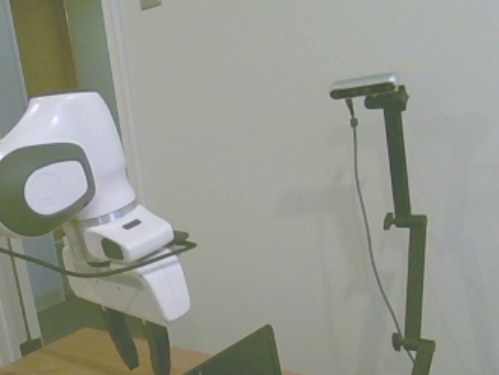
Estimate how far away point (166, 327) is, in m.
0.687
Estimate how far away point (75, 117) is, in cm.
59.2
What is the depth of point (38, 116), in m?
0.584
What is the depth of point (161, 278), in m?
0.616
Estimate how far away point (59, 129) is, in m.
0.584
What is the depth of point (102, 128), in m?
0.610
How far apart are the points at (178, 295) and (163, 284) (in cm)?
2.3
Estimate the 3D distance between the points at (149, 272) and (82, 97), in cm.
18.8
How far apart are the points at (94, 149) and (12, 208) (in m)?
0.112
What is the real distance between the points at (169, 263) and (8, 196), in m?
0.178
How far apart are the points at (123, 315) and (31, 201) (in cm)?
24.6
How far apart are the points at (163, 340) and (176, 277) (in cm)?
9.9
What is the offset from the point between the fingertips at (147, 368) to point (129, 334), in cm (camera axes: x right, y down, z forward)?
-2.4, -4.0, 1.5
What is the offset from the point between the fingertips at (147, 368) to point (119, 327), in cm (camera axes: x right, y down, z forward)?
-3.6, -5.1, 0.3
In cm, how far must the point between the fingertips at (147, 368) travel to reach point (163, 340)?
7.2
